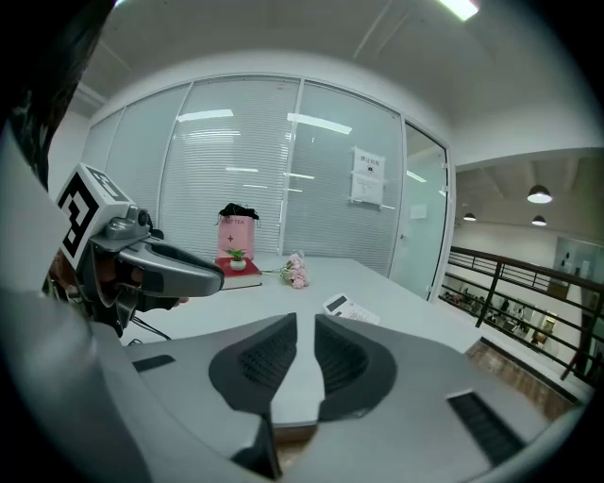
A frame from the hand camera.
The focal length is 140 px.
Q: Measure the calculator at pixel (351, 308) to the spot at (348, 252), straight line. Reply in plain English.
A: The distance of the calculator at pixel (351, 308) from the spot at (348, 252) is about 34.1 in.
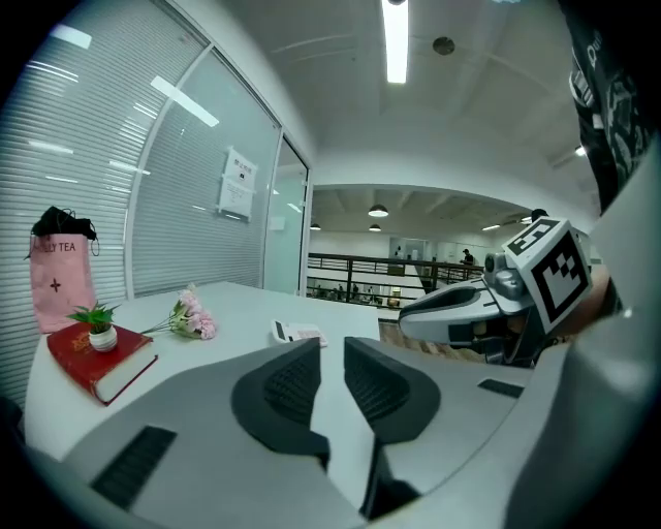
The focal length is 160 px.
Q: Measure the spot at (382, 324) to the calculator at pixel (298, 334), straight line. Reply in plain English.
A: The distance of the spot at (382, 324) from the calculator at pixel (298, 334) is about 104.5 in.
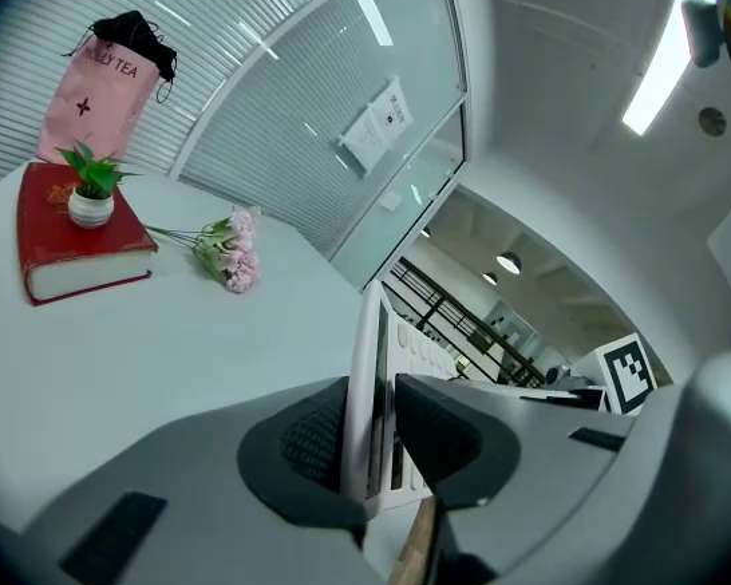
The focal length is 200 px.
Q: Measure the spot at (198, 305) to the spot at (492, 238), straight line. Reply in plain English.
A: The distance of the spot at (198, 305) from the spot at (492, 238) is about 173.5 in.
